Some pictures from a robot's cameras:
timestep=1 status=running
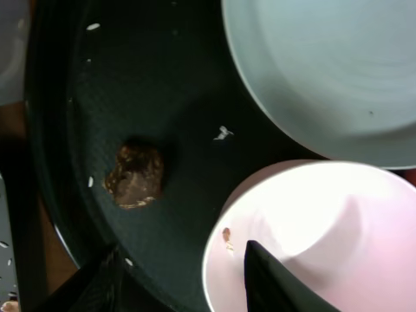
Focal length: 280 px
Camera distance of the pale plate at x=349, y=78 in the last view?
~169 mm

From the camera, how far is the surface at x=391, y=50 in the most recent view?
~166 mm

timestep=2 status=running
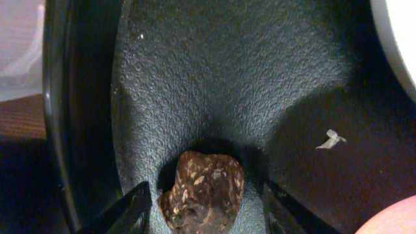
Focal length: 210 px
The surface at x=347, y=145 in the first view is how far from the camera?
~168 mm

